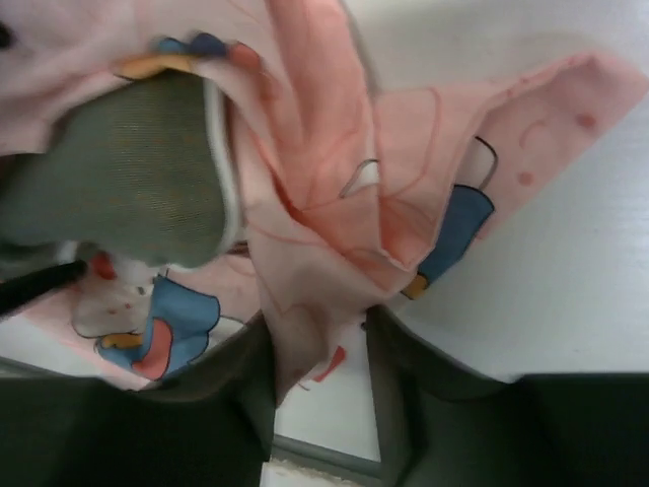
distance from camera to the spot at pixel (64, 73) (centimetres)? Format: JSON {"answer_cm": 11.2}
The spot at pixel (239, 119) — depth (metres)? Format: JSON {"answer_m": 0.107}
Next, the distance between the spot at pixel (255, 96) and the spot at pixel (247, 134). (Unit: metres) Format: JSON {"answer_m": 0.010}
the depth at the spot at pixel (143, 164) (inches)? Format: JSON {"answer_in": 4.2}
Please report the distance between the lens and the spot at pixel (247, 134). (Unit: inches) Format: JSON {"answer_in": 4.2}
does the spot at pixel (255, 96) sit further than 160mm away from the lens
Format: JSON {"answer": false}
